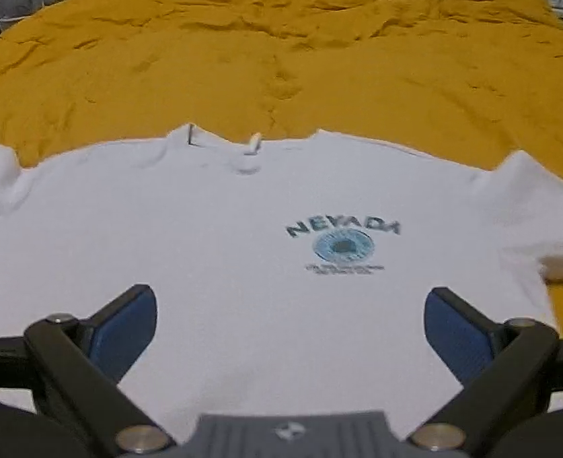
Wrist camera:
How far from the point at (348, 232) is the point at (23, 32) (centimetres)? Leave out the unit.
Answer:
109.6
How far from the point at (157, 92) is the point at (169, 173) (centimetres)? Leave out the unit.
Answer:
29.3
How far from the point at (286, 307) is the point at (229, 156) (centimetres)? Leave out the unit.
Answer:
27.0
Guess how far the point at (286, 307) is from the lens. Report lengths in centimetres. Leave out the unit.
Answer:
36.3
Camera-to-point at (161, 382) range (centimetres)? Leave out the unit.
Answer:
29.2
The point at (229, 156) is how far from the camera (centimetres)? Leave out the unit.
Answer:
58.4
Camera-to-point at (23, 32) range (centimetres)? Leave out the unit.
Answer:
110.0
